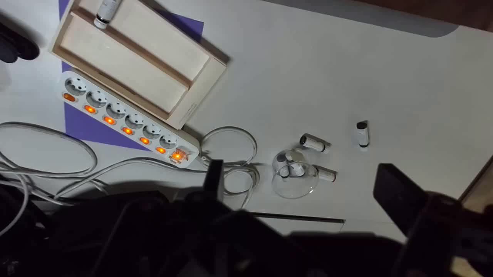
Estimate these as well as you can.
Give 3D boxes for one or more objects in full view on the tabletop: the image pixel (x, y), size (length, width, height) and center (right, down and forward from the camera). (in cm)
white power strip: [178, 148], [30.7, 8.3, 3.7], [-24.5, -4.2, 62.3] cm

